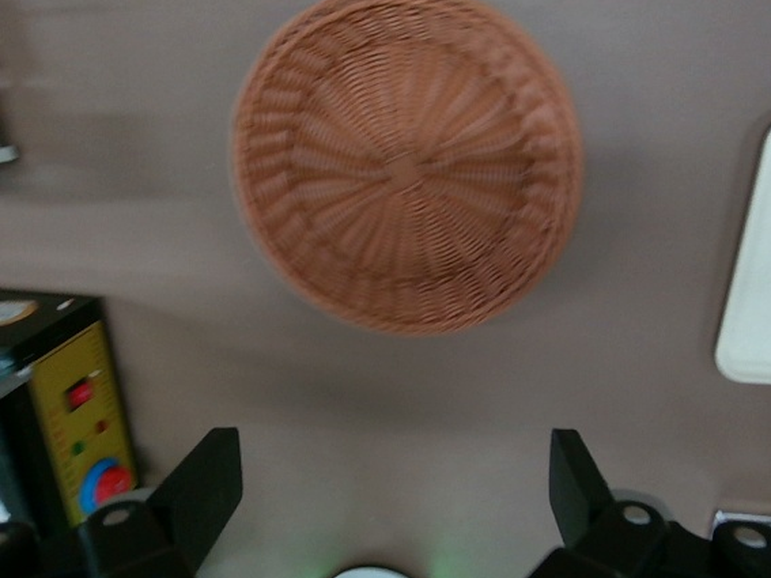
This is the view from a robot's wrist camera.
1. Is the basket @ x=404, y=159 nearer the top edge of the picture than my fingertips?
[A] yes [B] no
[A]
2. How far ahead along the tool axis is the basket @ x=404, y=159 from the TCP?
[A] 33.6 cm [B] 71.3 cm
[A]
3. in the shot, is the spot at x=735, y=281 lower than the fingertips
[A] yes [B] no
[B]
